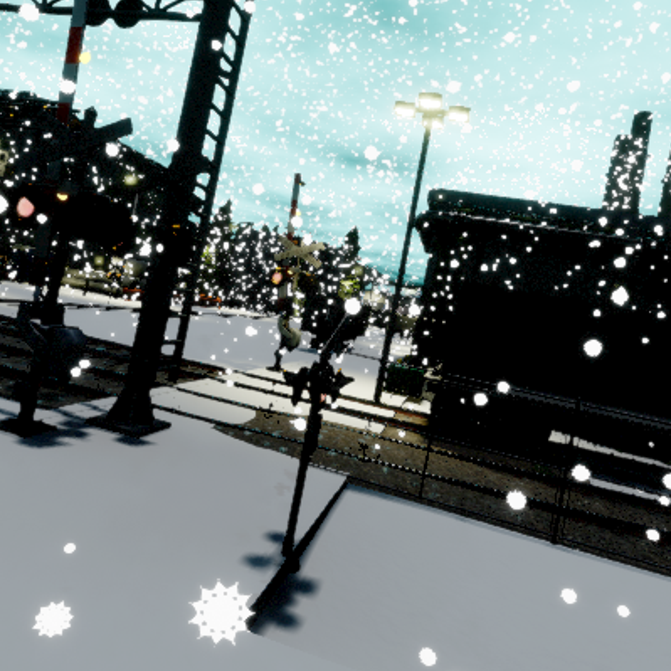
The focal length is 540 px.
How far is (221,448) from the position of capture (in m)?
9.57

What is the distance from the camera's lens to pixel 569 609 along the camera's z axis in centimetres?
688

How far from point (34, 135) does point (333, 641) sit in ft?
158

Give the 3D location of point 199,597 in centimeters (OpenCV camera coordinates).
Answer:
(-123, 231, 504)

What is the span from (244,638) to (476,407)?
10488 millimetres

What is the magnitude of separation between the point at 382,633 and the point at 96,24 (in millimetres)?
12228

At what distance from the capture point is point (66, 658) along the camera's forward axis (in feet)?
13.0

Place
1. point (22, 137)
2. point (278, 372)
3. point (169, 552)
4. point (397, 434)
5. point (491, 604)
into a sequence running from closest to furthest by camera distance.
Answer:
point (169, 552)
point (491, 604)
point (397, 434)
point (278, 372)
point (22, 137)

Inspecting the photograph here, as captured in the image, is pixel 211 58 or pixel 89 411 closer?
pixel 211 58

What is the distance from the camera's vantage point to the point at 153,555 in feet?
18.3

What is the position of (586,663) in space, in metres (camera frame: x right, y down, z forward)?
(2.56, 3.32, 6.01)

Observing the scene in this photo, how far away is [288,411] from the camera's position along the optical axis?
1374 centimetres

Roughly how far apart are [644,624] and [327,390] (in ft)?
15.8

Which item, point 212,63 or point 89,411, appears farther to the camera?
point 89,411

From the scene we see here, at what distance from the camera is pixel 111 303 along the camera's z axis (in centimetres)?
3743

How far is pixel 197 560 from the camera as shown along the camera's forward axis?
5.67 meters

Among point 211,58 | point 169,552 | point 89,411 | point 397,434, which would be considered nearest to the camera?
point 169,552

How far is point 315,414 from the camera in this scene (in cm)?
607

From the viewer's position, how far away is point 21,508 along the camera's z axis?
5.93 meters

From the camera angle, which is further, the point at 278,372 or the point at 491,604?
the point at 278,372

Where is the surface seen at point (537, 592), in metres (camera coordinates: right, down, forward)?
(2.48, 3.13, 7.12)

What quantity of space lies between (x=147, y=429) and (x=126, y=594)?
4.85 m

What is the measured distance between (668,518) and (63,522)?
10.7 meters
